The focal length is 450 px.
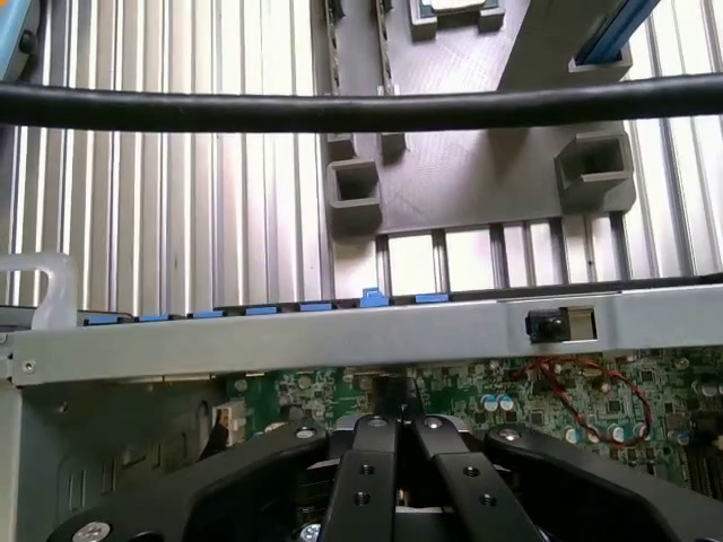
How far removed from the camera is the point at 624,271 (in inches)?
11.54

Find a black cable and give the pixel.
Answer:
[340,107]

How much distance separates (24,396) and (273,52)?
290mm

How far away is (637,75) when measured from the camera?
312 mm

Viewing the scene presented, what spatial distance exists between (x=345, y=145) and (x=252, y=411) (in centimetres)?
18.5

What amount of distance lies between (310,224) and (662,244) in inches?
9.43

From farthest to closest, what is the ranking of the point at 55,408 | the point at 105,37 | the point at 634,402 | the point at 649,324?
the point at 105,37 → the point at 634,402 → the point at 55,408 → the point at 649,324

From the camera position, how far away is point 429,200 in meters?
0.31

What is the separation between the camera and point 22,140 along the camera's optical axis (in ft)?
1.16

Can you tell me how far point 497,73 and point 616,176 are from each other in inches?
4.48

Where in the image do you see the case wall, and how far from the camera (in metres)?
[340,337], 0.133 metres

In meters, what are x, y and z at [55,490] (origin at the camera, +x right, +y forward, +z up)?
(-0.109, 0.157, -0.077)

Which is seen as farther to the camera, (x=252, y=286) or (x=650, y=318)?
(x=252, y=286)

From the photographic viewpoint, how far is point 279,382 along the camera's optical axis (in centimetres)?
28.6

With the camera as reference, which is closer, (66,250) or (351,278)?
(351,278)

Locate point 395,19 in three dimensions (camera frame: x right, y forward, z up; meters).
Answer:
(0.026, 0.325, 0.189)

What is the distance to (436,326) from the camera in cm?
13.1

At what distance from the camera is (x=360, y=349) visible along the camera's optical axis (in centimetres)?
13.2

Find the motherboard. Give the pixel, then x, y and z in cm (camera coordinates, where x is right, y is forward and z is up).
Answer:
[586,394], at (13.6, 26.5, -7.1)

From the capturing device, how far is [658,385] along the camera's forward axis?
262 millimetres
